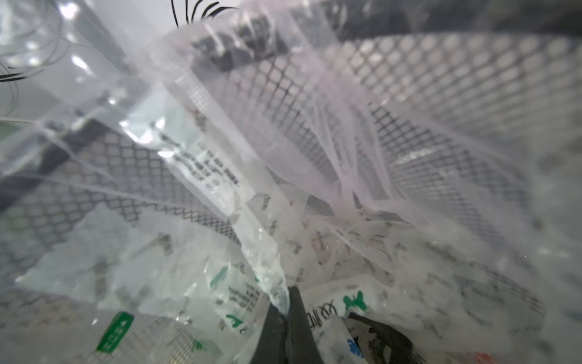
Prompt: Depth estimate for point (304, 312), please.
Response: 0.076 m

Prompt: Give me the depth of point (281, 317).
Response: 0.073 m

Prompt: I wonder if point (312, 346) is further away from the camera than point (264, 316).
Response: no

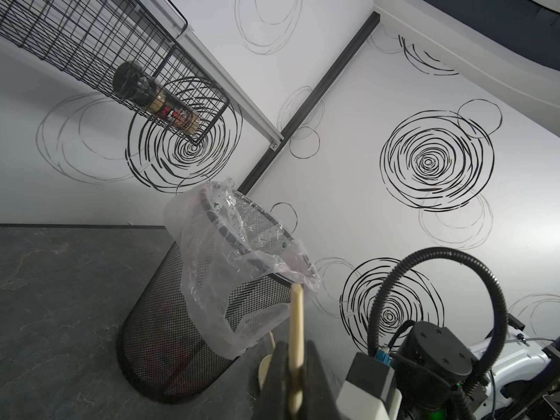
Prompt: Depth estimate for point (231, 353), please.
Response: 0.316 m

Prompt: Give me the depth of point (445, 84).
Response: 0.739 m

Prompt: I wonder if the disposable chopsticks seen at (296, 319) is further away from the camera than point (386, 119).
Response: no

